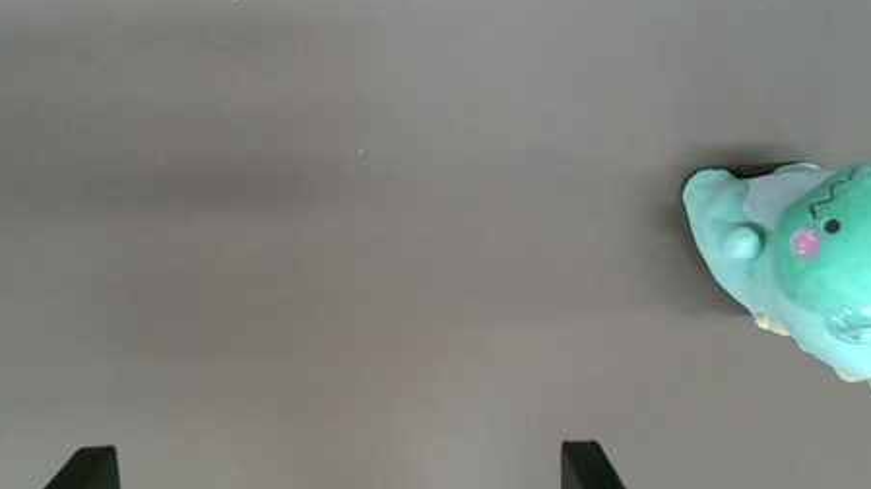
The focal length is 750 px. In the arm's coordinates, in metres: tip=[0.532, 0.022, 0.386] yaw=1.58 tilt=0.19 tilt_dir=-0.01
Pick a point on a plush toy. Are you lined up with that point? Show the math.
Plush toy: pixel (854, 259)
Where the gripper would land: (370, 103)
Gap right in the picture ~ 0.263 m
Gap up in the picture ~ -0.055 m
Picture right, in the arm's axes = (cos(yaw), sin(yaw)) = (cos(1.58), sin(1.58)) = (-0.009, 1.000)
Picture up, in the arm's axes = (-sin(yaw), cos(yaw)) = (-1.000, -0.009)
Move = gap right * picture right + gap up * picture up = 0.263 * (-0.009, 1.000) + (-0.055) * (-1.000, -0.009) = (0.053, 0.263) m
New position = tip + move = (0.532, 0.022) + (0.053, 0.263) = (0.585, 0.285) m
Distance to move = sqrt(0.053**2 + 0.263**2) = 0.268 m
Lined up (within 0.02 m)? 0.268 >= 0.02, so no
